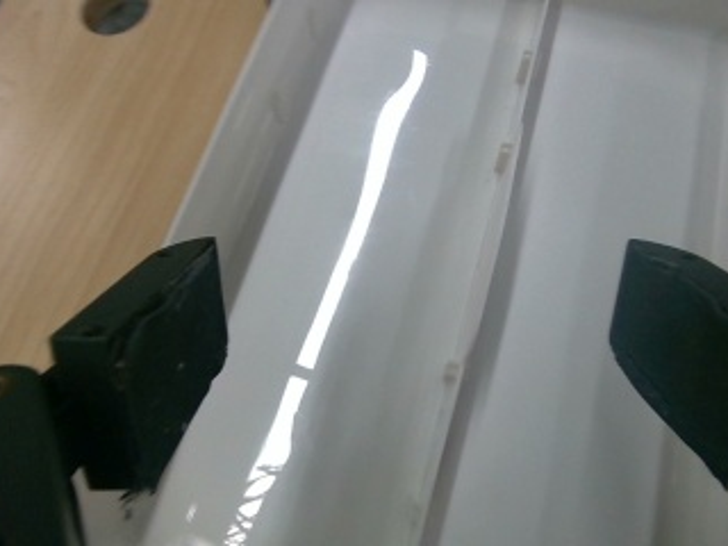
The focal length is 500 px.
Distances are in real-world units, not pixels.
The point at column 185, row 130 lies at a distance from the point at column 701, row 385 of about 31.1 centimeters.
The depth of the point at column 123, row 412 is 7.3 centimeters.
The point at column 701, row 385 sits 8.4 centimeters from the camera.
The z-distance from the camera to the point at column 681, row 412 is 8.9 centimeters.
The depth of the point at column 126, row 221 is 30.1 centimeters.
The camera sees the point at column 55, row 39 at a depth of 35.0 centimeters.
